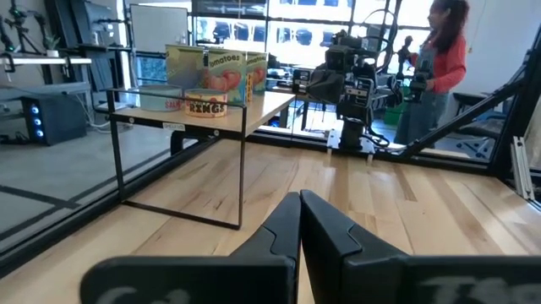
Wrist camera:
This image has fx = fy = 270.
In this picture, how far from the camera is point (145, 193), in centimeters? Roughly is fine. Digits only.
47
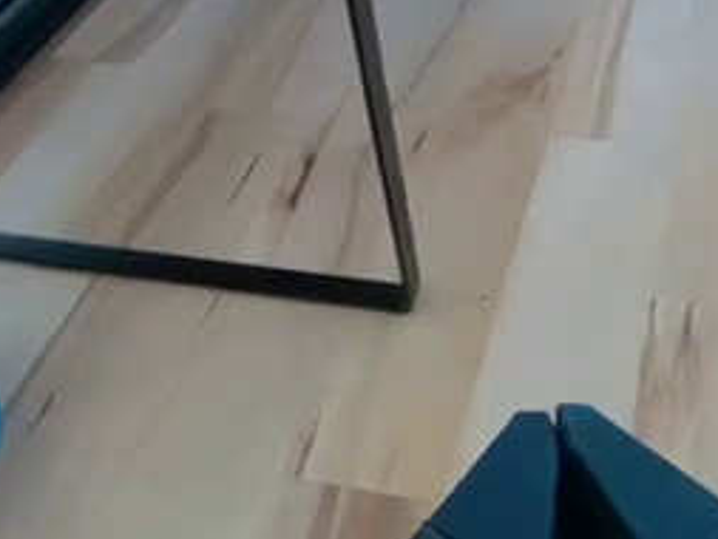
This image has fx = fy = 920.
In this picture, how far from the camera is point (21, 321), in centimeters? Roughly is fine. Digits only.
30
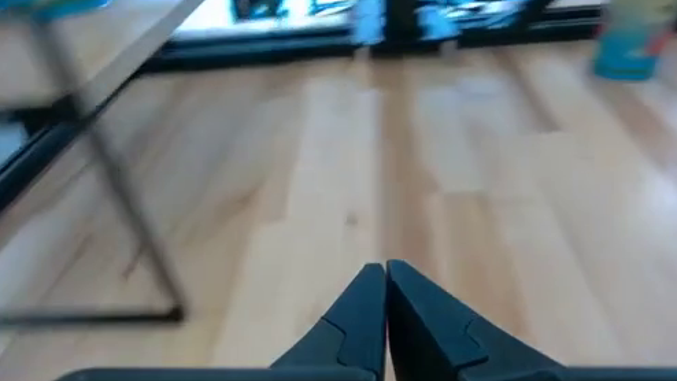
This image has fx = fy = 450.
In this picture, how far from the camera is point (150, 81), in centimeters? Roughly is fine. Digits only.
57
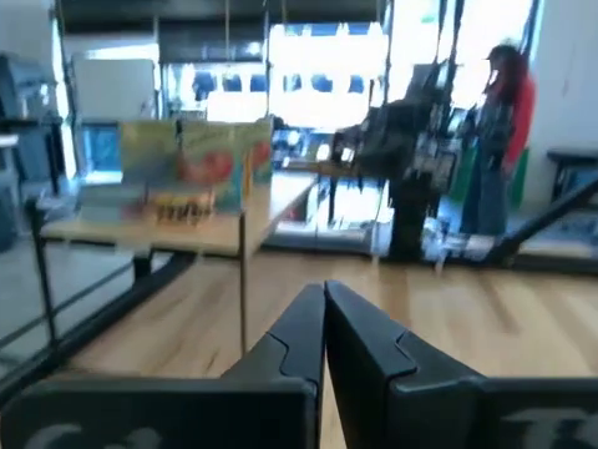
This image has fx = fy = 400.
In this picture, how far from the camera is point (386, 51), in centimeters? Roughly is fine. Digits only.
355
